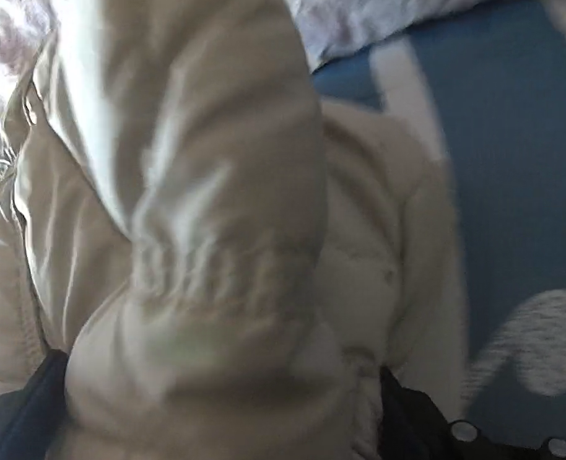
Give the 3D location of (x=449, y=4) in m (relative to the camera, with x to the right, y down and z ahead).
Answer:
(0.104, -0.132, 0.179)

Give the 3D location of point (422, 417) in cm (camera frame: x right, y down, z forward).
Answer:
(3.5, 4.3, 7.8)

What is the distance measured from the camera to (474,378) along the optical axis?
0.108 m

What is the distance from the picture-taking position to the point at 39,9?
0.894ft

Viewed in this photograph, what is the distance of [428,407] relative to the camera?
0.081m

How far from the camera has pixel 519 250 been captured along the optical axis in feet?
0.383

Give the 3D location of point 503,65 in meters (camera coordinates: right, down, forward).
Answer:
(0.112, -0.080, 0.150)

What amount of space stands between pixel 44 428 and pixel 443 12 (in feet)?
0.870

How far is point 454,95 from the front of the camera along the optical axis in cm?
16.3

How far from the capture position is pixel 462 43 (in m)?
0.172

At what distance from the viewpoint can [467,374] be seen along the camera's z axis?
0.362ft

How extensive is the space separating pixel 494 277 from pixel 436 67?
11.6 cm

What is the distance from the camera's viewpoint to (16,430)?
61mm

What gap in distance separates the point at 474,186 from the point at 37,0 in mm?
395

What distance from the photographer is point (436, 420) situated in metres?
0.077
